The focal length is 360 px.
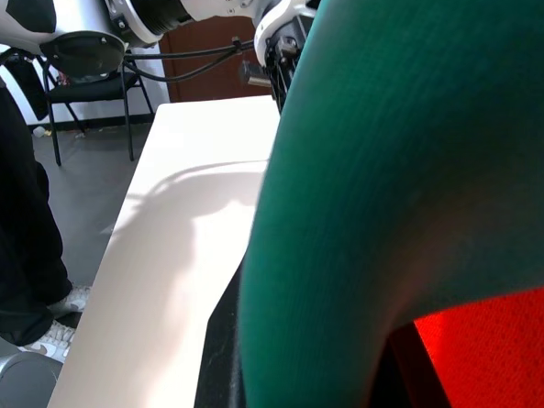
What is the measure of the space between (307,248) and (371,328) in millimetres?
19

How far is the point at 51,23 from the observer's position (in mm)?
264

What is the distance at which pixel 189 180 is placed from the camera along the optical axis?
1.334ft

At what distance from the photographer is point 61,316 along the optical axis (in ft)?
3.757

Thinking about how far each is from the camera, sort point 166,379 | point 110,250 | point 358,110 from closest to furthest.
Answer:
point 358,110, point 166,379, point 110,250

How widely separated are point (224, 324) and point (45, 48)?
0.306 meters

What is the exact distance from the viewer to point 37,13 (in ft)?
0.843

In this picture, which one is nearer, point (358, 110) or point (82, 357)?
point (358, 110)

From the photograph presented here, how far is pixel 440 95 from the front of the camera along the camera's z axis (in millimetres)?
47

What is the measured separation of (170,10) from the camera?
0.950 ft

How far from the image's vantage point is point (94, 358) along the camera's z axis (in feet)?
0.790

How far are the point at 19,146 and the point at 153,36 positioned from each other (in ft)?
2.547

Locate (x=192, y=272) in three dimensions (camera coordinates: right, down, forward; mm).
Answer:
(-65, 57, 295)

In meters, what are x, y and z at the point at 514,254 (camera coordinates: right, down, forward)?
(0.042, 0.009, 0.063)

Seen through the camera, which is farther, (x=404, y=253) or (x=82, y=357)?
(x=82, y=357)

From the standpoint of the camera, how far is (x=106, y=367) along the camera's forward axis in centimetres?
23.5
